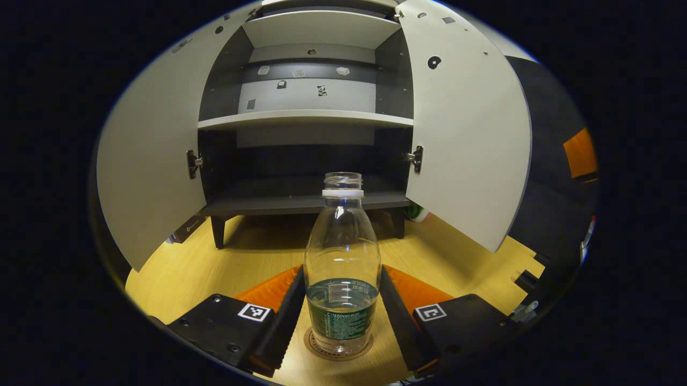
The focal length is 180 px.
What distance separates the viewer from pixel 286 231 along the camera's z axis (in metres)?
0.430

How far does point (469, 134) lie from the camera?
189 mm

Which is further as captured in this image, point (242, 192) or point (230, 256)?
point (242, 192)

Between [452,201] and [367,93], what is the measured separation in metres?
0.527

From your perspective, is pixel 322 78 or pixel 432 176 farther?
pixel 322 78

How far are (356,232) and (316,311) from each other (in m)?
0.080

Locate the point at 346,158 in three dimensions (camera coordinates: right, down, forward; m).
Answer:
(0.011, -0.143, 0.570)

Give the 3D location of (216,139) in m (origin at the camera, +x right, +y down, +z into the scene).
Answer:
(-0.306, -0.155, 0.310)

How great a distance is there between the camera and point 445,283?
0.847ft

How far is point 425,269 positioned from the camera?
0.305 meters

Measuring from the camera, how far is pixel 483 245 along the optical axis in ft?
0.582

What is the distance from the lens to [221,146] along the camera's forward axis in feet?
1.131

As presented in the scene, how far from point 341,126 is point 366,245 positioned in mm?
497

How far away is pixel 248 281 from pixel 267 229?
198mm

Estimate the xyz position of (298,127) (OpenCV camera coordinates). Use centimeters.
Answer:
(-14.2, -24.5, 49.5)

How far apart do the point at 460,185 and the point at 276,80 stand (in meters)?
0.636

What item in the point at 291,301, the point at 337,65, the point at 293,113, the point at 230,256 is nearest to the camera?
the point at 291,301

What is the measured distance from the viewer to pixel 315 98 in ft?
1.620

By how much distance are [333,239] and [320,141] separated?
1.602 ft

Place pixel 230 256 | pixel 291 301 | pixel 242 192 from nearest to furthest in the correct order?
pixel 291 301, pixel 230 256, pixel 242 192

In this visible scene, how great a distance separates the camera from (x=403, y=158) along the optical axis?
38.1 centimetres

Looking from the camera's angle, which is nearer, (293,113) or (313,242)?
(313,242)

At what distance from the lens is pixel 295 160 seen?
535 millimetres
